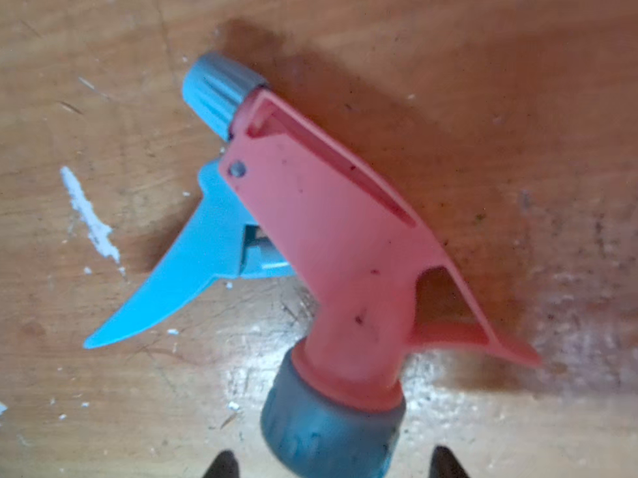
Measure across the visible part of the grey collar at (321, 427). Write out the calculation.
Physical span ≈ 2.8 cm
Edge pixels: (264, 404), (392, 455)
Span in the image = sqrt((392 - 264)^2 + (455 - 404)^2) = 138 px
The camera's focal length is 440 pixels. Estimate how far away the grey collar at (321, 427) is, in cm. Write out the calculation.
Depth = focal length * physical span / span in the image = 440 * 2.8 / 138 = 8.9 cm
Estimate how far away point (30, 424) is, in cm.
15.7
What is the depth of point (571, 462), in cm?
11.1
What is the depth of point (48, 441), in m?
0.16
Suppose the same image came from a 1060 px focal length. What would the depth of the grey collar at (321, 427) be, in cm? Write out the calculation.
Depth = focal length * physical span / span in the image = 1060 * 2.8 / 138 = 21.5 cm
